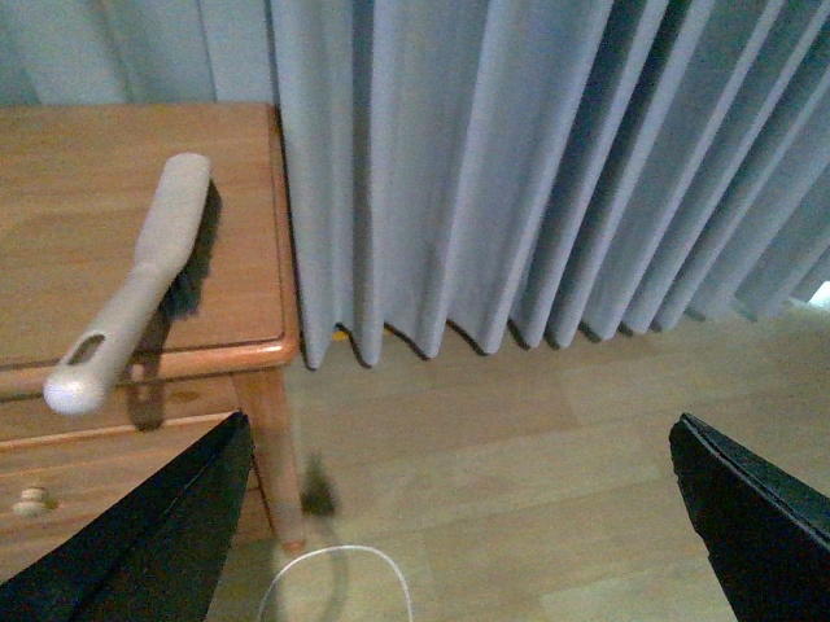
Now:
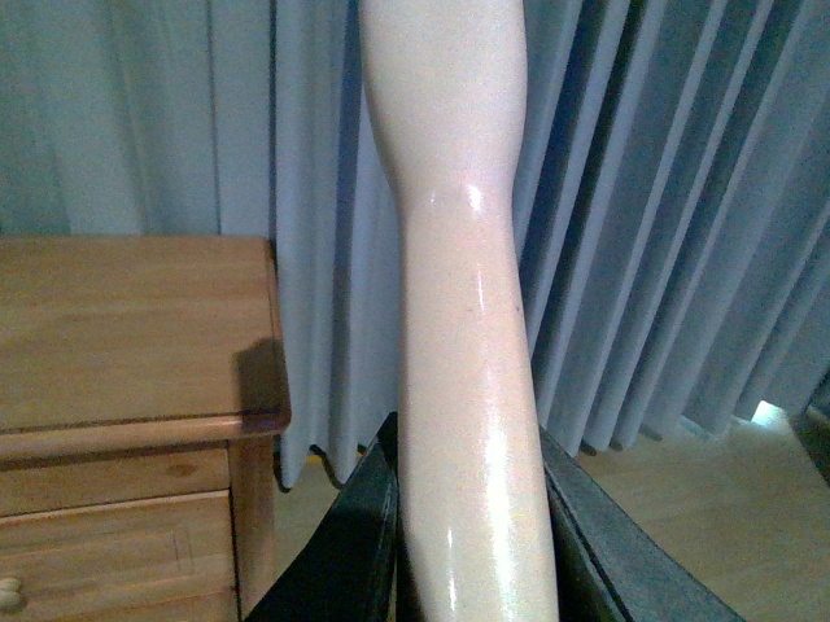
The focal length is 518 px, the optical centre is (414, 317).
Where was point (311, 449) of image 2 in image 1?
[337, 327]
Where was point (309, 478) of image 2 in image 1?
[336, 359]
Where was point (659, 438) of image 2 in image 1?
[703, 319]
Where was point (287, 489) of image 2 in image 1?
[313, 368]
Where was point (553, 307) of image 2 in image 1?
[605, 182]
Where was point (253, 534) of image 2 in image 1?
[270, 449]
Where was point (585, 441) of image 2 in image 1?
[624, 323]
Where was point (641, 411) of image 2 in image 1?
[688, 293]
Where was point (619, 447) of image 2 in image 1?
[658, 329]
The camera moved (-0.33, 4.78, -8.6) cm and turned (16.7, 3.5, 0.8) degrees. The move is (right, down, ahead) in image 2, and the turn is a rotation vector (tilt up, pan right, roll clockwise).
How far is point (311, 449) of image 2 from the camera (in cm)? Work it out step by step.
Same point in image 1: (337, 327)
Lens distortion: small
With the camera's turn undone = (337, 327) rotated by (-16.7, -3.5, -0.8) degrees = (301, 486)
Shift in y = 486 - 449 = 37 px
Pixels from centre = 486 - 317 = 169 px
Depth = (focal length × move down - pixels from centre × move ahead) / shift = (518 × 4.78 - 169 × (-8.6)) / 37 = (2476.04 - (-1453.4)) / 37 = 3929.44 / 37 = 106.2 cm
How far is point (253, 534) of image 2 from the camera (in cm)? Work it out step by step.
Same point in image 1: (270, 449)
Lens distortion: small
With the camera's turn undone = (270, 449) rotated by (-16.7, -3.5, -0.8) degrees = (217, 636)
Shift in y = 636 - 534 = 102 px
Pixels from centre = 636 - 317 = 319 px
Depth = (focal length × move down - pixels from centre × move ahead) / shift = (518 × 4.78 - 319 × (-8.6)) / 102 = (2476.04 - (-2743.4)) / 102 = 5219.44 / 102 = 51.2 cm
